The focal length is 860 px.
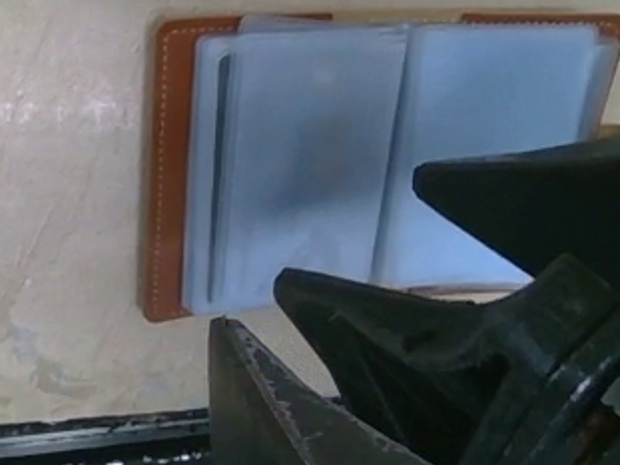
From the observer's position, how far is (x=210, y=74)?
9.86 inches

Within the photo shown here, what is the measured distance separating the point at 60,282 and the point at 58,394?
0.05 metres

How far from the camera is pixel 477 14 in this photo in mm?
288

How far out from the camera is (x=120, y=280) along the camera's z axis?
0.929 feet

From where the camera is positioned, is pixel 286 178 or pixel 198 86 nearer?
pixel 198 86

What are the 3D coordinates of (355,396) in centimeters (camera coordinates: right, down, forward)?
(1.1, 4.3, 23.6)

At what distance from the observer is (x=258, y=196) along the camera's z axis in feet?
0.91

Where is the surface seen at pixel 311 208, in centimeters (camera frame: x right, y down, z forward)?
(-0.1, -0.8, 28.8)

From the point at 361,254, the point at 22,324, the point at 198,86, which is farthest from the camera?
the point at 361,254

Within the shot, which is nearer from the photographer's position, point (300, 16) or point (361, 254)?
point (300, 16)

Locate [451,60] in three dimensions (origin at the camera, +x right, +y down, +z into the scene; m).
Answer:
(0.043, -0.055, 0.284)

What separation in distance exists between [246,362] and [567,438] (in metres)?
0.07

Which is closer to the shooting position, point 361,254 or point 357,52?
point 357,52

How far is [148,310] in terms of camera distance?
0.28m

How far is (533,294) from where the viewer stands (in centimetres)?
15.4

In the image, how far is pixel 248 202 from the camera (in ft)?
0.91

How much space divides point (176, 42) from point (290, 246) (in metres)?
0.08

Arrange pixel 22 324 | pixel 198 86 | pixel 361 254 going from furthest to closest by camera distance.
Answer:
pixel 361 254 > pixel 22 324 > pixel 198 86

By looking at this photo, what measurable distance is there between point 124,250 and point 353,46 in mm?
97

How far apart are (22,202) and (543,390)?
0.548ft

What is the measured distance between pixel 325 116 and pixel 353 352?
0.08 meters

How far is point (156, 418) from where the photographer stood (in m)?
0.32

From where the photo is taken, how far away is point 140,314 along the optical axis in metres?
0.29
